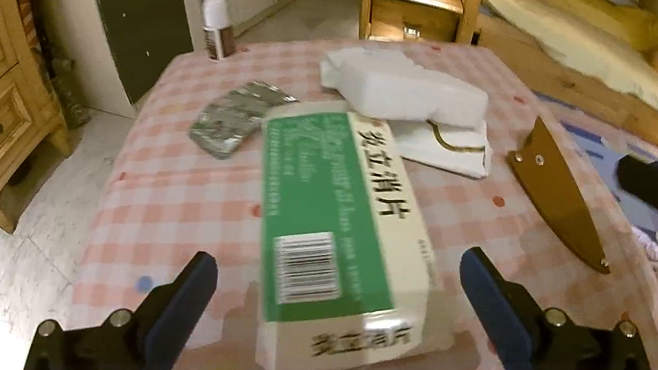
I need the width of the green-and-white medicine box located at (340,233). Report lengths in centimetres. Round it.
8 cm.
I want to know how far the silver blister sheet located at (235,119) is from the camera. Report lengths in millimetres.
218 mm.
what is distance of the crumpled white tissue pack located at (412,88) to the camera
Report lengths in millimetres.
193 mm.
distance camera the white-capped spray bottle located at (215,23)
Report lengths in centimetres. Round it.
28 cm.
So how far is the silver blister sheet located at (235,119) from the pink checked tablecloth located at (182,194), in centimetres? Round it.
7 cm.
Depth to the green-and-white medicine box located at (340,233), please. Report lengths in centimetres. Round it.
14 cm.
